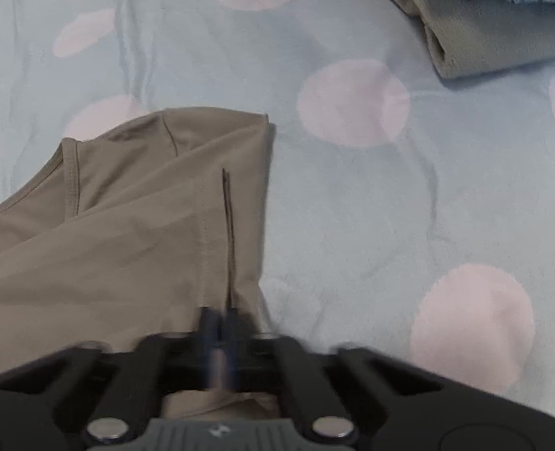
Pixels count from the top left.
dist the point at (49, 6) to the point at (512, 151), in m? 0.493 m.
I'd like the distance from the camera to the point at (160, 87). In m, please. 0.255 m.
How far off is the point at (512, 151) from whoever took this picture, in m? 0.198 m.
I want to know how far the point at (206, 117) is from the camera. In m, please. 0.222 m.
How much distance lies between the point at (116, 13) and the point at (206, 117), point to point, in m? 0.199 m.
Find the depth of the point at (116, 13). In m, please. 0.307 m.
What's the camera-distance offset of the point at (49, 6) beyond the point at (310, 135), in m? 0.127 m.
